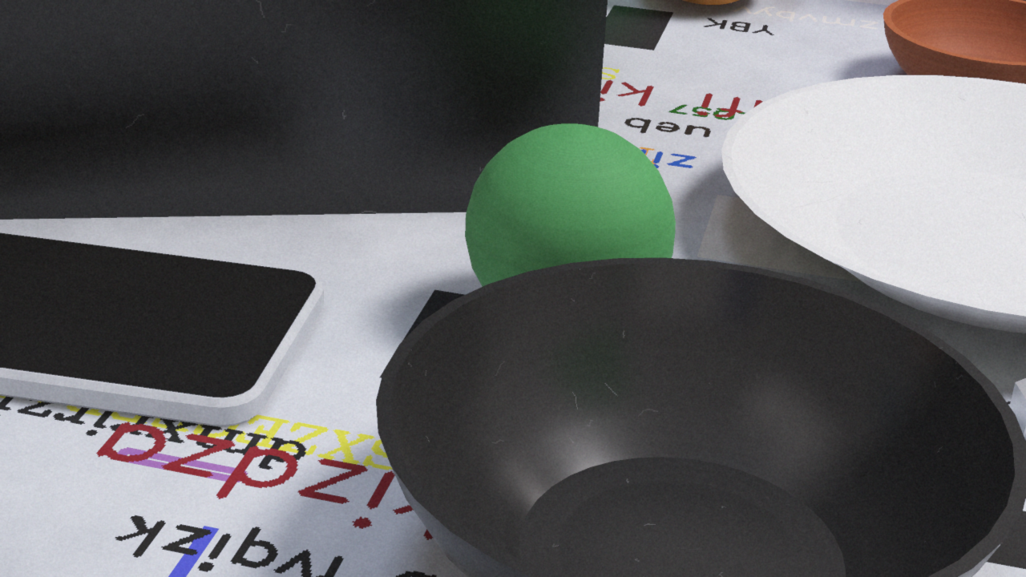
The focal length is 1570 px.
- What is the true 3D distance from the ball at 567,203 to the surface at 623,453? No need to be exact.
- 7 cm
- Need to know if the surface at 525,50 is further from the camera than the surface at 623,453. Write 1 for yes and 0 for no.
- 1
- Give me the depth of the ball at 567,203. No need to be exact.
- 40 cm
